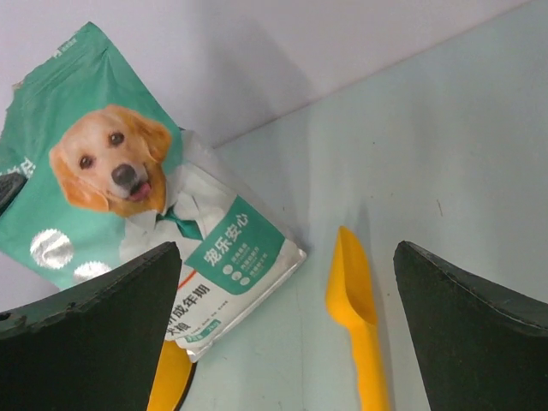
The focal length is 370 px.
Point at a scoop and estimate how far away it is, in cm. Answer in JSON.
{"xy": [349, 294], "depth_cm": 37.9}
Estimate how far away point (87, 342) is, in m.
0.08
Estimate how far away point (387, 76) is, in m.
0.62
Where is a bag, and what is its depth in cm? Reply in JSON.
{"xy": [129, 188], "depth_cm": 34.3}
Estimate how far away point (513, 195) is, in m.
0.39
